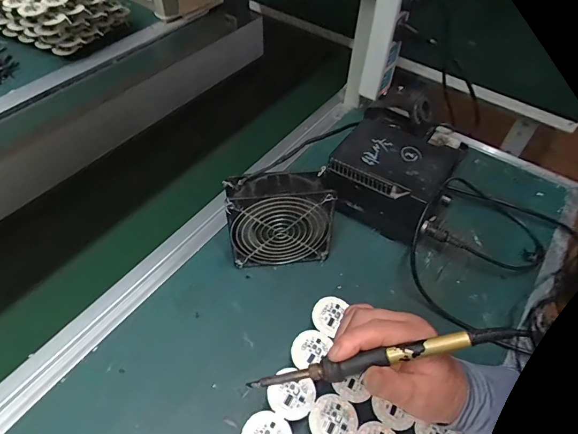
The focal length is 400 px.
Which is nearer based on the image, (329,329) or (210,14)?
(329,329)

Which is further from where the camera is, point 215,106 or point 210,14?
point 210,14

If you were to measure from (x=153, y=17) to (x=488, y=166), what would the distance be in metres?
0.776

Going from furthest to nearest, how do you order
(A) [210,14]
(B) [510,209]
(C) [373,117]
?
(A) [210,14]
(C) [373,117]
(B) [510,209]

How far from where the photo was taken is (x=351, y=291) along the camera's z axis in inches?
19.07

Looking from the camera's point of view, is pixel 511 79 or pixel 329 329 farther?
pixel 511 79

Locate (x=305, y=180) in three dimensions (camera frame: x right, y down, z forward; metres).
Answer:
(0.018, -0.040, 0.442)

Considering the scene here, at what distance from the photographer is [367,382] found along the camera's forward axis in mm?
297

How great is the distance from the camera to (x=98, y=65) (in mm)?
772

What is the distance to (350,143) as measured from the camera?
0.515 m

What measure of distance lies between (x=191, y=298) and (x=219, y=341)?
6.3 cm

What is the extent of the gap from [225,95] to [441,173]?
17.20 inches

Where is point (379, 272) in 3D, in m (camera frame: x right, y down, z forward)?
(0.115, 0.070, 0.503)

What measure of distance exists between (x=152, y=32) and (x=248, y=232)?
646mm

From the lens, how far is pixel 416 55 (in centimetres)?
75.2

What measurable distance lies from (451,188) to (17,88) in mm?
760

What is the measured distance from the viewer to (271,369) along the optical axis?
422 mm

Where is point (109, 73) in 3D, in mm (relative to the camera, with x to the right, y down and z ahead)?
(-356, -284, 787)

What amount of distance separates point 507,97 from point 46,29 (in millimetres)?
877

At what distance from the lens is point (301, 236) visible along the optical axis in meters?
0.467

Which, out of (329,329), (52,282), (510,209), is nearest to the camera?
(329,329)

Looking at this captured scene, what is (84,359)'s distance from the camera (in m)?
0.419

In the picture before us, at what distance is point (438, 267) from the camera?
0.507 metres
